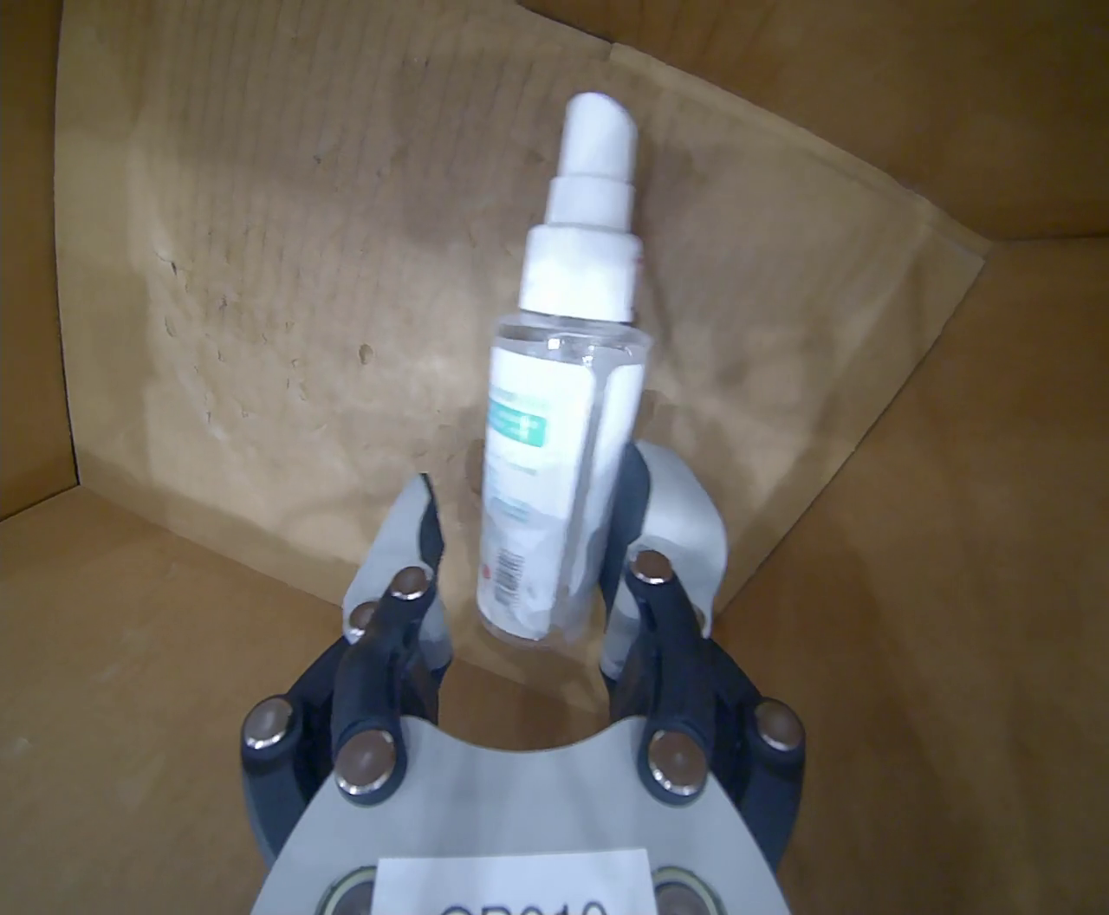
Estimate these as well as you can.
- For a two-finger grasp, how wide is the bottle?
- About 3.4 centimeters.
- Depth to the bottle, please.
- About 8.6 centimeters.
- What's the physical length of the bottle?
- About 13.0 centimeters.
